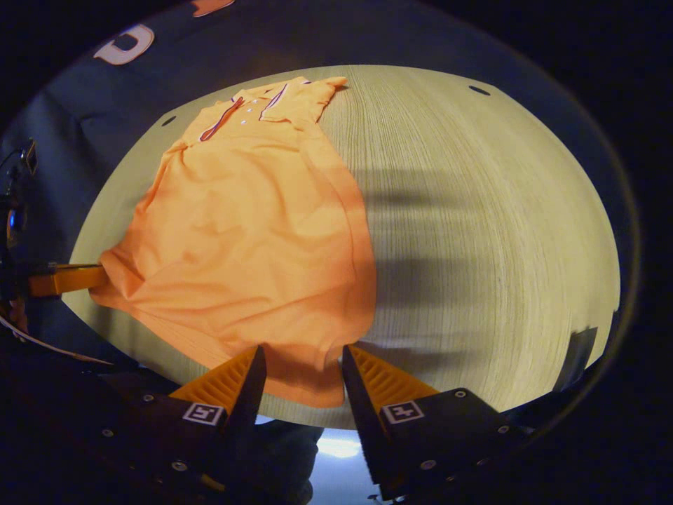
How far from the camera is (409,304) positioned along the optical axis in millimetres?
136

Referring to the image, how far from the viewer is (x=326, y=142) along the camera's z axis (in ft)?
0.661

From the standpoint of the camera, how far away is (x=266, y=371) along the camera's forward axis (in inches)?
4.72

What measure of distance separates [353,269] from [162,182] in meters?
0.266

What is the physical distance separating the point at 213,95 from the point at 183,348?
689mm

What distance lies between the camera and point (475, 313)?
127 mm

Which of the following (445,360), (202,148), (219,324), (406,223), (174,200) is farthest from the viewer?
(202,148)

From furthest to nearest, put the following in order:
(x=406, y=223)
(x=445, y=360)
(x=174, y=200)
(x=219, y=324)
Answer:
(x=174, y=200) > (x=406, y=223) > (x=219, y=324) > (x=445, y=360)

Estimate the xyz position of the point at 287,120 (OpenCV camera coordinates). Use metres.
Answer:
(-0.053, -0.188, 0.234)

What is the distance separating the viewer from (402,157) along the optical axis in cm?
19.1

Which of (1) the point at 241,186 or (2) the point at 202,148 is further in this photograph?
(2) the point at 202,148

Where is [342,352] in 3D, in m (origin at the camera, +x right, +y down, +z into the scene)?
(0.006, 0.069, 0.127)

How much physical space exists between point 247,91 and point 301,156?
31.9 cm

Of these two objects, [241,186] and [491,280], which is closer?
[491,280]

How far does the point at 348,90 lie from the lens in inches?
10.94

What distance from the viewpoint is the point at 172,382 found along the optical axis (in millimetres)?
127

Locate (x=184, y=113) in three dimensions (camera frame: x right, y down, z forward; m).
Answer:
(-0.368, -0.421, 0.379)

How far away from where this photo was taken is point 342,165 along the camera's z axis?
0.184 metres

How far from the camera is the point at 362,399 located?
83mm

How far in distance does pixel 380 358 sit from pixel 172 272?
0.179 metres

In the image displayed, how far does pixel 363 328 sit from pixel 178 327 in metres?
0.146

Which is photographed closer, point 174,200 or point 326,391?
point 326,391

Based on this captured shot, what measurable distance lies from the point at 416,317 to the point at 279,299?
90mm
